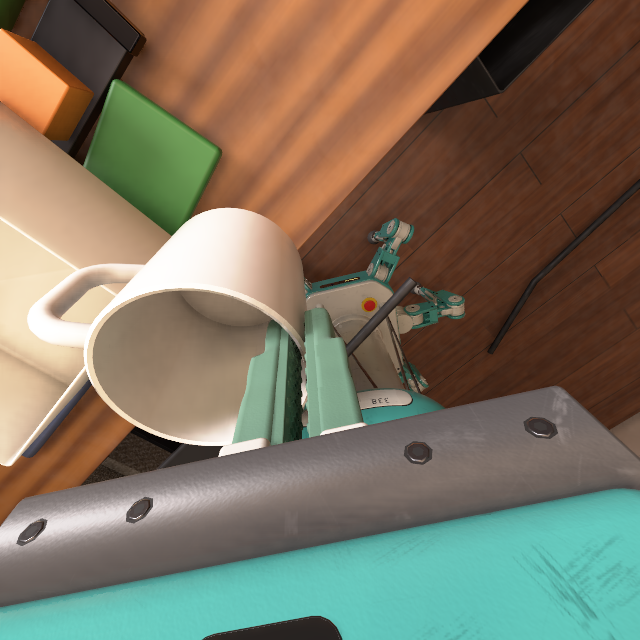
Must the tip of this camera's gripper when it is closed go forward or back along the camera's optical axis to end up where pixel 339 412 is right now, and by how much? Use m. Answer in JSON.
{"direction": "back", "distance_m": 0.066}

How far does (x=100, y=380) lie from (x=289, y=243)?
0.116 meters

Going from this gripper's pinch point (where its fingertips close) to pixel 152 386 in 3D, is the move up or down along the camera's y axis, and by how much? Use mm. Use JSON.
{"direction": "down", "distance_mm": 28}

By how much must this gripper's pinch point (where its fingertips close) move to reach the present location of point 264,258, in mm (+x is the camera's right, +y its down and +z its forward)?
(-17, -33, -3)

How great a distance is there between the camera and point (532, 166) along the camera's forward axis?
3.586 feet

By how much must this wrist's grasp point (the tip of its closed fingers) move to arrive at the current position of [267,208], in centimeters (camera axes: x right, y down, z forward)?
(-5.8, -14.6, 26.6)

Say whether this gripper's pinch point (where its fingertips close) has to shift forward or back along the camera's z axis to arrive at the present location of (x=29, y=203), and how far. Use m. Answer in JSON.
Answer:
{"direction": "forward", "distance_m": 0.099}

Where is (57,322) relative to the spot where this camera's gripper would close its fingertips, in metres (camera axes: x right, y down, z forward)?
(-0.101, -0.004, -0.016)

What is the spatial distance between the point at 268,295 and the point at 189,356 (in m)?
0.097

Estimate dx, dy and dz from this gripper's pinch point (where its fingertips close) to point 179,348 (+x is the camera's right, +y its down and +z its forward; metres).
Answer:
(-0.075, 0.012, 0.042)

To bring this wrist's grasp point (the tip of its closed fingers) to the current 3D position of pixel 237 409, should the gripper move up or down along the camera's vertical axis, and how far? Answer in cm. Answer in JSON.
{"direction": "down", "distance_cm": 4.3}

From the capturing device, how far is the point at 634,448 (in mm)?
1578

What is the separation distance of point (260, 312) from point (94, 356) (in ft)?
0.375

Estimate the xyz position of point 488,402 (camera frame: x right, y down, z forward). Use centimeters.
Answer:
(3.2, 1.6, 6.3)

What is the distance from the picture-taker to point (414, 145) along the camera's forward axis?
104.3cm

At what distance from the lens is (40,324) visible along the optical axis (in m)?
0.135

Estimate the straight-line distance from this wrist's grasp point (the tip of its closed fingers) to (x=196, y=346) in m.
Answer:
0.088

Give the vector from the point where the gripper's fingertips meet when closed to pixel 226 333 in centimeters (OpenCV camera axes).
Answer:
(-5.6, 0.4, 7.5)

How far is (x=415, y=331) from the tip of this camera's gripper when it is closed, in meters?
1.270

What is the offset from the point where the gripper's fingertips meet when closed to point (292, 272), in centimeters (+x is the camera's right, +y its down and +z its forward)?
(-0.6, -2.9, 1.4)
